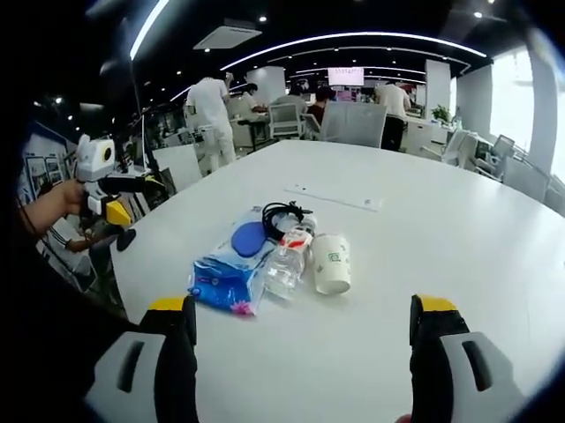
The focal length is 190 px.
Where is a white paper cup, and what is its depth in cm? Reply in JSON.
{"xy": [332, 263], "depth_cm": 27.0}
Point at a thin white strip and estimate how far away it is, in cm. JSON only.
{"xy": [334, 197], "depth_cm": 53.1}
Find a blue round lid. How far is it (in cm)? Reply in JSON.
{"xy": [250, 236], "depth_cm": 40.3}
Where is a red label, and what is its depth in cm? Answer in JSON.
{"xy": [297, 243], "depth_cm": 31.6}
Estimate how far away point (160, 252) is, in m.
0.397
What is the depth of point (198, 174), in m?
2.086
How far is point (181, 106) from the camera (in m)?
4.258
